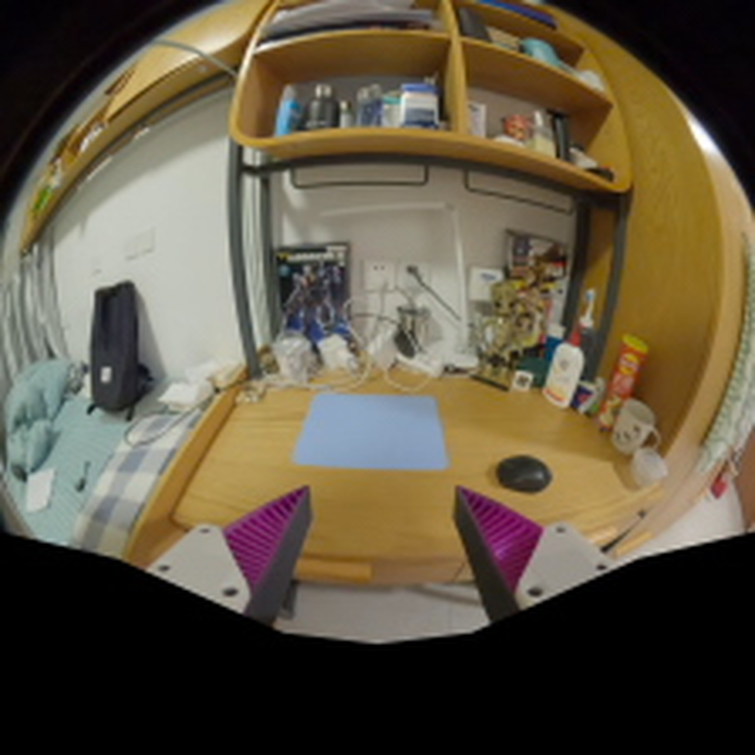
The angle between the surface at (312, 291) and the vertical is 0 degrees.
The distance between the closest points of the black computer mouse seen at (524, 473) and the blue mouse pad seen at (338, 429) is 87 mm.
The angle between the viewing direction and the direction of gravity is 59 degrees.
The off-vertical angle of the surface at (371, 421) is 90 degrees.
